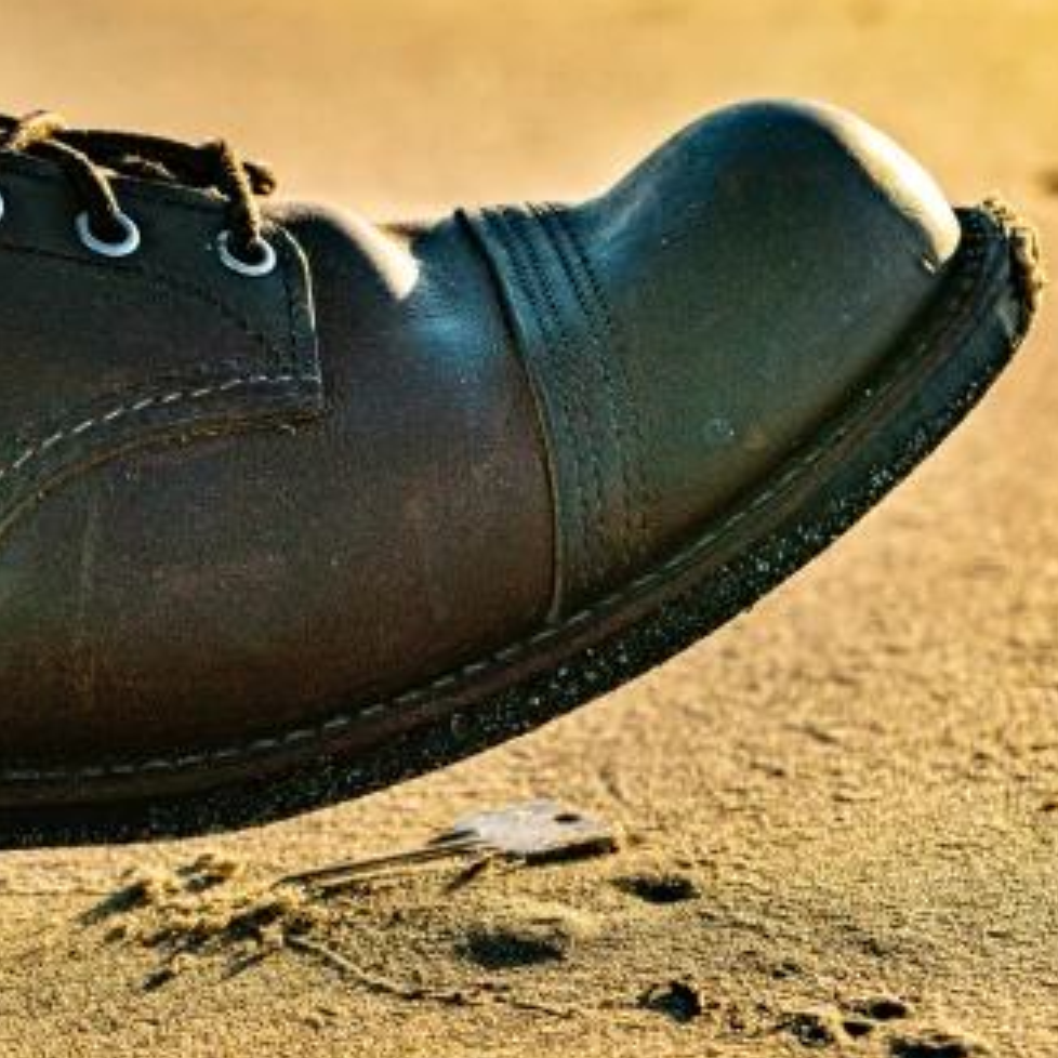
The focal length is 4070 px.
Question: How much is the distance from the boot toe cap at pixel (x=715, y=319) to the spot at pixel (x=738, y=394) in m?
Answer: Around 0.013 m

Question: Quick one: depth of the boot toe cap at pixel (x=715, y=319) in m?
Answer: Around 0.648 m

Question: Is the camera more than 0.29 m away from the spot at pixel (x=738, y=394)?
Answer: Yes

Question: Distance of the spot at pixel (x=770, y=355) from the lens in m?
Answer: Around 0.647 m

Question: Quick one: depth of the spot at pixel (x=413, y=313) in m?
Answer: Around 0.643 m

